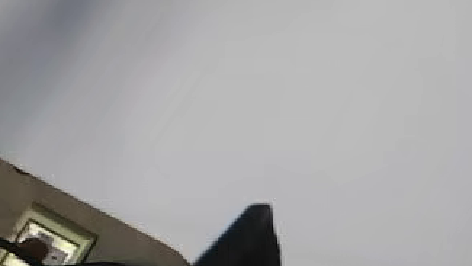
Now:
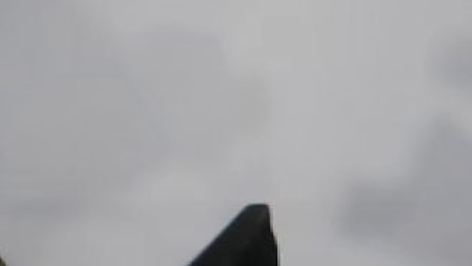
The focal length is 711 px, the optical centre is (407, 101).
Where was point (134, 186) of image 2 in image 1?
[311, 245]
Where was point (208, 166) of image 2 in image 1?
[373, 237]
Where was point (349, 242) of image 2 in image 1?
out of view
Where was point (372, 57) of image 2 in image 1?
out of view
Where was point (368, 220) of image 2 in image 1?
out of view
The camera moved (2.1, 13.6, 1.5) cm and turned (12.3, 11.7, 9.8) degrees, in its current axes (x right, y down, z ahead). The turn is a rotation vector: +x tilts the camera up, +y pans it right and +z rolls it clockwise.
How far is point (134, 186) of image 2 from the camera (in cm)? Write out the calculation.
Same point in image 1: (311, 245)
Lens distortion: small
Corrected for the turn = (311, 245) rotated by (-12.3, -11.7, -9.8) degrees = (188, 455)
Disparity in y = 455 - 186 = 269 px
Pixels from centre = 455 - 101 = 354 px
Depth = (focal length * move down - pixels from centre * move ahead) / disparity = (711 * 13.6 - 354 * 1.5) / 269 = (9669.6 - 531) / 269 = 9138.6 / 269 = 34.0 cm
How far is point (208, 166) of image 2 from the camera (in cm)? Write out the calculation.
Same point in image 1: (373, 237)
Lens distortion: small
Corrected for the turn = (373, 237) rotated by (-12.3, -11.7, -9.8) degrees = (257, 429)
Disparity in y = 429 - 166 = 263 px
Pixels from centre = 429 - 101 = 328 px
Depth = (focal length * move down - pixels from centre * move ahead) / disparity = (711 * 13.6 - 328 * 1.5) / 263 = (9669.6 - 492) / 263 = 9177.6 / 263 = 34.9 cm
